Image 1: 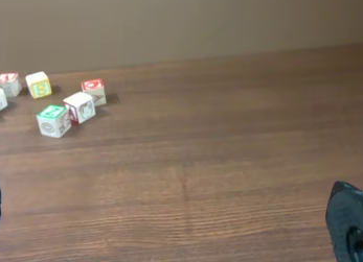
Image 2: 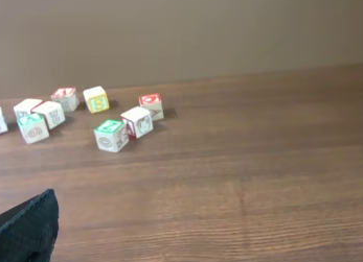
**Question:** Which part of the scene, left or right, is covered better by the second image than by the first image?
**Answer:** left

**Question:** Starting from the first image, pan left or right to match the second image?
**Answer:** left

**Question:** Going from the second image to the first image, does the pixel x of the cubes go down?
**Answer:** yes

